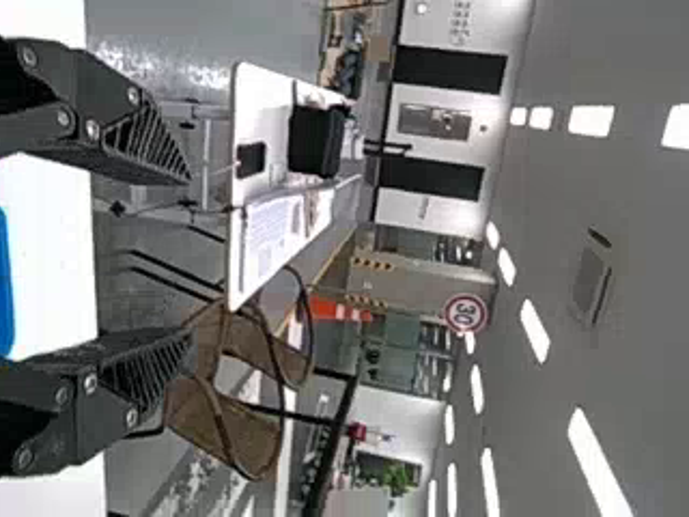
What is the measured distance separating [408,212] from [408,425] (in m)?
4.842

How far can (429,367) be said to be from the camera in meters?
10.632

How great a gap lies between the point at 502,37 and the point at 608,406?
276.75 inches

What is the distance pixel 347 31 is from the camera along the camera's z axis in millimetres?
4772

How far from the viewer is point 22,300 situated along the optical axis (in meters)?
0.478

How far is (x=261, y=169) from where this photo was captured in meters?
1.223

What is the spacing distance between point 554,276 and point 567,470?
1889mm

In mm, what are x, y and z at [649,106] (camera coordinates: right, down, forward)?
(2209, -1103, 3338)

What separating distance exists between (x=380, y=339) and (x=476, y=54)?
6149 mm

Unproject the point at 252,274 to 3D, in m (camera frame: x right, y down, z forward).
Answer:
(-0.248, 0.044, 1.272)

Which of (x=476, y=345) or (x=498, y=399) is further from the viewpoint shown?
(x=476, y=345)

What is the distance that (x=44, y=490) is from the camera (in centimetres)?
57.5

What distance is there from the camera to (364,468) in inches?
376.18

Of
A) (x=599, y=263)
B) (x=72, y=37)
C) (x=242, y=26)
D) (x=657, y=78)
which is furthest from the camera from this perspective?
(x=599, y=263)

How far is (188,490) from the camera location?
2893mm

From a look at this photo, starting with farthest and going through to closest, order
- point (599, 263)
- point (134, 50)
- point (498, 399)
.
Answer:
point (498, 399)
point (599, 263)
point (134, 50)

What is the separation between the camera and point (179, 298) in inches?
90.87

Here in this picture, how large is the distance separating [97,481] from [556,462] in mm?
4275

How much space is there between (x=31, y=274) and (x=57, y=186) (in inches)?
3.80

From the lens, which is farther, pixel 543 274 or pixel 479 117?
pixel 479 117

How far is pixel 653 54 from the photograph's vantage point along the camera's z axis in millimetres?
3391

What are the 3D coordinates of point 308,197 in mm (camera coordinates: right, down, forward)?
(-132, -231, 1754)

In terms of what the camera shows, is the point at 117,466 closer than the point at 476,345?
Yes
